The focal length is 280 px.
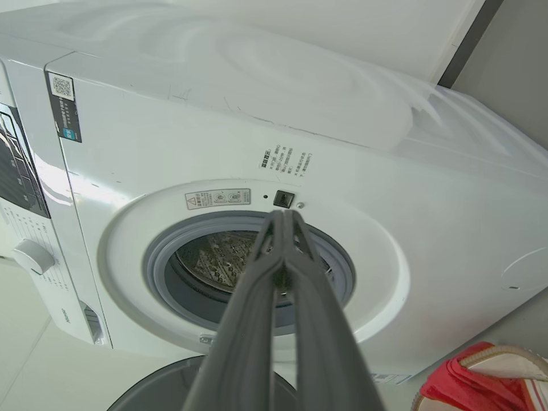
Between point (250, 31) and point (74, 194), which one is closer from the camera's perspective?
point (74, 194)

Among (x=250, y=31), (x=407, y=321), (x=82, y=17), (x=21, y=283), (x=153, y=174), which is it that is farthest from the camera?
(x=21, y=283)

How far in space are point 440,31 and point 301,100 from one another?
25.36 inches

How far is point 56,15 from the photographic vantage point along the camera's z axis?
0.335 m

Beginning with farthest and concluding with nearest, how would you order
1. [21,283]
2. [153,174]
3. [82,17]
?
[21,283] > [82,17] > [153,174]

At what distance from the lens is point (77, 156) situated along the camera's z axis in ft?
0.959

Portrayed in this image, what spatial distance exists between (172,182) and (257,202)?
10.1 centimetres

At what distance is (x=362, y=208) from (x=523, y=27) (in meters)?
0.663

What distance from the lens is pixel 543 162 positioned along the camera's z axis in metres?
0.416

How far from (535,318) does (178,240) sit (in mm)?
600

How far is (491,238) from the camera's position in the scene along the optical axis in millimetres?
350

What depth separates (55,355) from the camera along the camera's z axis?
99.4 centimetres

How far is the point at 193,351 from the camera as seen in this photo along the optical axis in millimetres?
597

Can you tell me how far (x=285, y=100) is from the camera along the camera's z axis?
31.4cm

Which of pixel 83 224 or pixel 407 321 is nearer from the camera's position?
pixel 83 224

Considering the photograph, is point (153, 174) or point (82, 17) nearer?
point (153, 174)

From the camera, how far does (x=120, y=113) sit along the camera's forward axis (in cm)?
25.9

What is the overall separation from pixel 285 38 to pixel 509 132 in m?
0.516

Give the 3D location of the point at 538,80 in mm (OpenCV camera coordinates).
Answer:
(539, -256, 533)

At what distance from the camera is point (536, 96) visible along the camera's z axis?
1.742ft

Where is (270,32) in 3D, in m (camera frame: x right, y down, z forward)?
(-0.009, -0.411, 0.657)

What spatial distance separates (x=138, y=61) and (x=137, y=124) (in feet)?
0.259

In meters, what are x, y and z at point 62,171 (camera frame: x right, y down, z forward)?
(-0.233, -0.037, 0.307)
